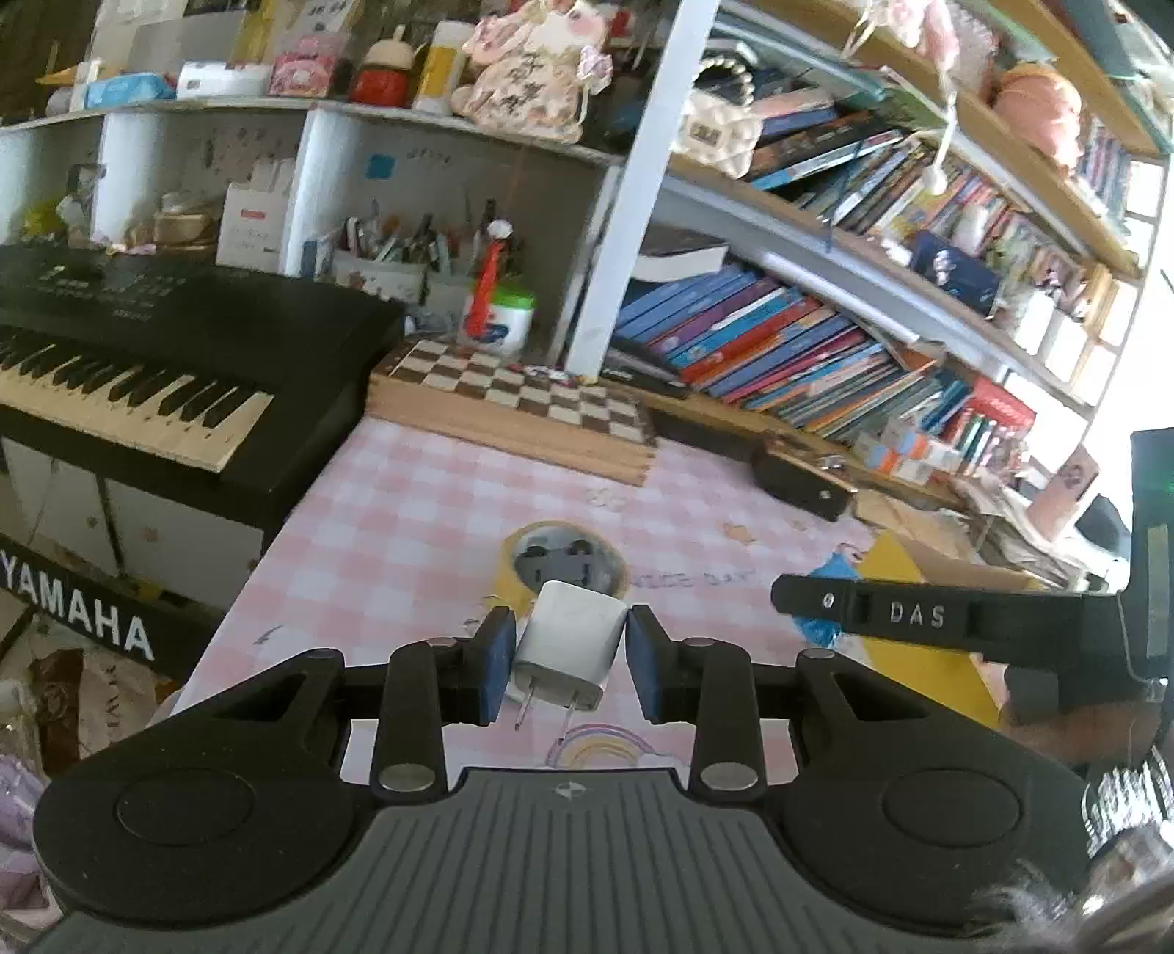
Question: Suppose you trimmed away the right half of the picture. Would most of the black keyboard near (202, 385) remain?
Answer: Yes

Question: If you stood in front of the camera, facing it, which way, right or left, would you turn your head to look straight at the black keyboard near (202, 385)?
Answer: Right

